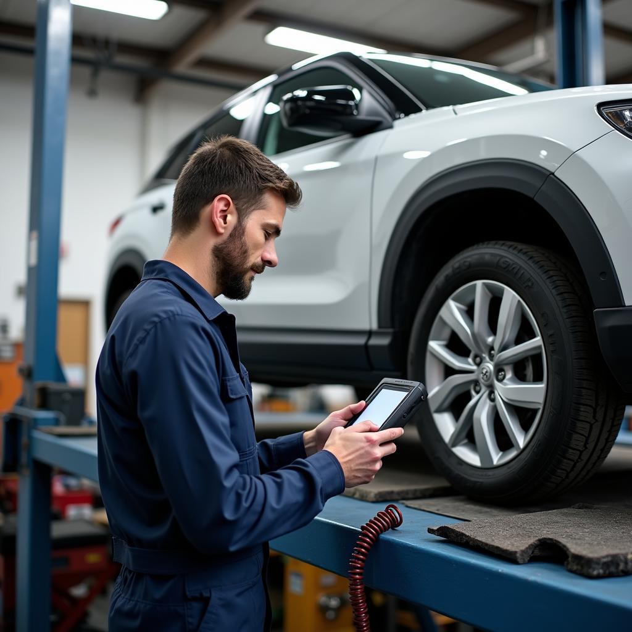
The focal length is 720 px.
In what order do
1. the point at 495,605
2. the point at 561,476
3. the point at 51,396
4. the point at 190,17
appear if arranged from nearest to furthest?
the point at 495,605 → the point at 561,476 → the point at 51,396 → the point at 190,17

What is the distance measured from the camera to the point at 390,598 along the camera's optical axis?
4695 millimetres

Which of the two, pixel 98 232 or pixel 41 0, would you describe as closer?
pixel 41 0

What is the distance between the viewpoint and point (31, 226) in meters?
3.52

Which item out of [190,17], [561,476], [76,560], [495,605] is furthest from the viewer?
[190,17]

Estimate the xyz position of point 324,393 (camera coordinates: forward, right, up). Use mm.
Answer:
(10836, 125, -1162)

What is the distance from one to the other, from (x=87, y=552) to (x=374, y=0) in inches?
290

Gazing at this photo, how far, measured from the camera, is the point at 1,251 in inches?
404

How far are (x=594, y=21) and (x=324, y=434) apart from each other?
266cm

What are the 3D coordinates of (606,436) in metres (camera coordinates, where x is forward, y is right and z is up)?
(1.60, 0.65, -0.27)

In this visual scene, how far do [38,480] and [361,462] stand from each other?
254cm

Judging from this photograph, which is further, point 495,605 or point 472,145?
point 472,145

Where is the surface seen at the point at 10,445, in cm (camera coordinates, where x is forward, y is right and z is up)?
(350, -148, -63)

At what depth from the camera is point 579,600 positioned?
1.06 metres

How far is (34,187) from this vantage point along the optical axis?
3459 mm

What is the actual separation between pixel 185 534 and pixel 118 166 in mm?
10845

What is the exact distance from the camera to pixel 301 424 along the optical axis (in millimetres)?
3959

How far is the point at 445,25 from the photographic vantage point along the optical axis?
9.70 m

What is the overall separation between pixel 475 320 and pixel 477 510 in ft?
1.46

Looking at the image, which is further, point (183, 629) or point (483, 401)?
point (483, 401)

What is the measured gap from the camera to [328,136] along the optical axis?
2443mm

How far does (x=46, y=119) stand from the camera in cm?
336

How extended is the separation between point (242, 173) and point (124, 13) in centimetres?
806
